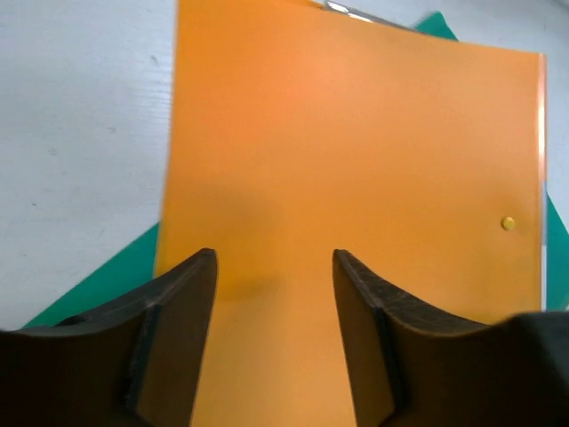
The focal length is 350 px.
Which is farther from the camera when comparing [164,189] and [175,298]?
[164,189]

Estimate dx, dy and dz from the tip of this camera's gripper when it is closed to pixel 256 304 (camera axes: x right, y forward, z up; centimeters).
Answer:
(-1.1, 3.8, -3.0)

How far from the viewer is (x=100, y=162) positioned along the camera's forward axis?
163 millimetres

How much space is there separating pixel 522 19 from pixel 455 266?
0.712 feet

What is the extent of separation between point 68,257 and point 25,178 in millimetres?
39

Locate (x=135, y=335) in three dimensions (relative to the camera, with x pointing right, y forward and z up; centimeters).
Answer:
(-3.1, 7.2, -2.4)

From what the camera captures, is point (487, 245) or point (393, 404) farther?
point (487, 245)

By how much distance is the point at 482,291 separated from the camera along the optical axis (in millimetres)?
238

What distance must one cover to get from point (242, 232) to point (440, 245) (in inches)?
5.20

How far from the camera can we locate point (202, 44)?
181mm

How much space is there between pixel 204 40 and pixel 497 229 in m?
0.227

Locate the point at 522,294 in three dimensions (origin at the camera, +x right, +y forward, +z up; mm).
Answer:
(171, 250, -55)

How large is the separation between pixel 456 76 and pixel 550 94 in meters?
0.117

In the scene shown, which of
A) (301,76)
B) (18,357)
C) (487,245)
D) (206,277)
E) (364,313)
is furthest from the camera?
(487,245)

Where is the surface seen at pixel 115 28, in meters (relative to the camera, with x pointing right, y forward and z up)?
(-0.082, 0.165, 0.091)

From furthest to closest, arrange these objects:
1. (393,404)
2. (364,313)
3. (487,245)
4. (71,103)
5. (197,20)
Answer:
(487,245) → (197,20) → (71,103) → (364,313) → (393,404)

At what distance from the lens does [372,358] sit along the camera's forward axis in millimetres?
84

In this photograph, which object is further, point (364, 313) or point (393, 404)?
point (364, 313)

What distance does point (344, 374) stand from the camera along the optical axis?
0.204m

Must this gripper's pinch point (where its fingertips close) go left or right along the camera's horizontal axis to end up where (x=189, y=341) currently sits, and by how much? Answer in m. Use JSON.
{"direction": "left", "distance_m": 0.025}

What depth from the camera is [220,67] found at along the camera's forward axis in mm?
184

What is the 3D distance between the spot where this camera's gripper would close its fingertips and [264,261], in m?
0.042

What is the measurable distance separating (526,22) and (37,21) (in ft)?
1.128

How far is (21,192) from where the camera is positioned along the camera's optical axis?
15.1 centimetres

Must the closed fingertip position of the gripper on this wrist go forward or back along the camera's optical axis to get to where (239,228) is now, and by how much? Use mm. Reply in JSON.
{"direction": "forward", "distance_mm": 37}

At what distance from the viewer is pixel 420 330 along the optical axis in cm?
6.1

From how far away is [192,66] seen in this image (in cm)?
17.9
